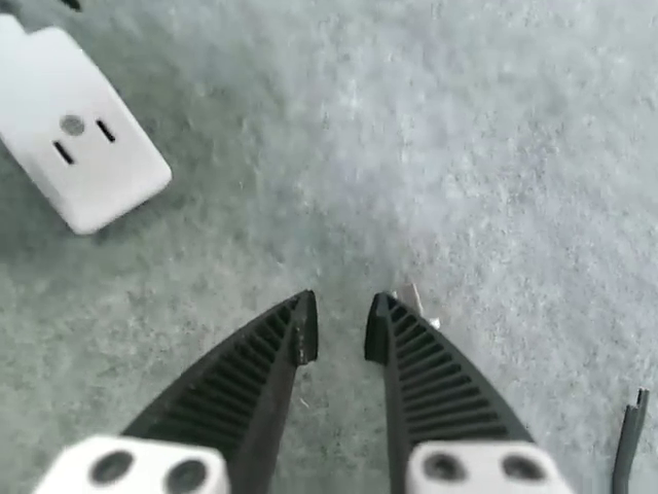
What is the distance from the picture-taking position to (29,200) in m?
0.140

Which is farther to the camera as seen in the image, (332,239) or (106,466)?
(332,239)

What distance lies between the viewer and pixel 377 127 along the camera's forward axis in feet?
0.725

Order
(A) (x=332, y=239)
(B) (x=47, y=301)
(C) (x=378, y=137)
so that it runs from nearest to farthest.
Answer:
(B) (x=47, y=301) < (A) (x=332, y=239) < (C) (x=378, y=137)

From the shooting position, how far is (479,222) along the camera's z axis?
0.244 m

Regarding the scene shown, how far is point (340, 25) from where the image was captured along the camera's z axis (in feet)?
0.734

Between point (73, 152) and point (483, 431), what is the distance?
0.127m

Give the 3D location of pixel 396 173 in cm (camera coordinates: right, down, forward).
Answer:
(2.7, -3.5, 22.0)

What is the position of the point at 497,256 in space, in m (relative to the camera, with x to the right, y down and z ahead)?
(0.083, 0.005, 0.245)

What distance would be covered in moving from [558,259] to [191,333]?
0.214 meters

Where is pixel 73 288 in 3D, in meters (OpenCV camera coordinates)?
(-0.080, 0.013, 0.141)

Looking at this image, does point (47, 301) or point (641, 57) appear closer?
point (47, 301)

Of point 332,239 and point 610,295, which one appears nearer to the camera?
point 332,239

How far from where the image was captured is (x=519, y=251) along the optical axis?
25.5 cm

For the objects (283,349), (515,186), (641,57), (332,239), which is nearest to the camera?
(283,349)

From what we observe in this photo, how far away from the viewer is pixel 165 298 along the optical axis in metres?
0.154

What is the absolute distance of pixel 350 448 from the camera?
0.176 m

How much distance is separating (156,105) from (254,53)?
0.165 ft

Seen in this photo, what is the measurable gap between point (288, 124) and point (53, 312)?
0.111 m

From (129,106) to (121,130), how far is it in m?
0.028

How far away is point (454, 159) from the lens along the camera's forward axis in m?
0.245

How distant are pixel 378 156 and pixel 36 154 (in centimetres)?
13.7

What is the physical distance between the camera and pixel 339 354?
0.182 meters
